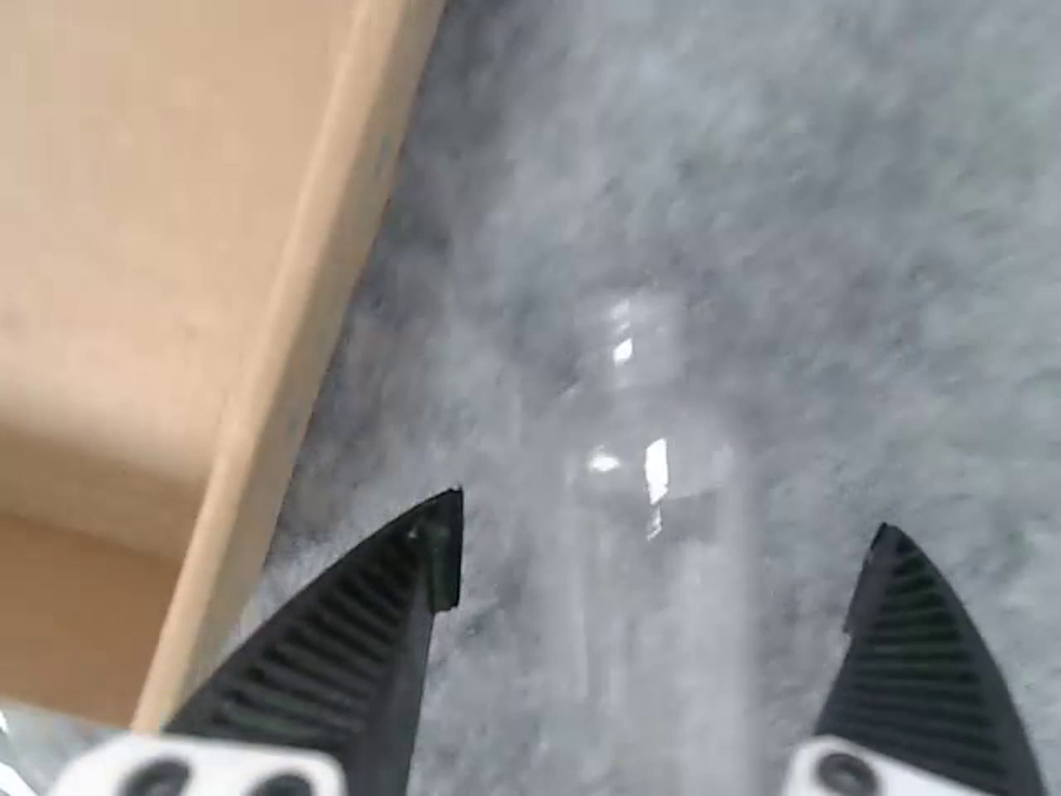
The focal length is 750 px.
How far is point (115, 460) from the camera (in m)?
0.159
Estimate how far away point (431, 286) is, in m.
0.155
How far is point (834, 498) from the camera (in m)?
0.170
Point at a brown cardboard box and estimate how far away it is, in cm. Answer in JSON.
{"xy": [196, 148], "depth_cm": 14.9}
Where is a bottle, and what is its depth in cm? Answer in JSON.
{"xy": [642, 567], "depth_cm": 17.0}
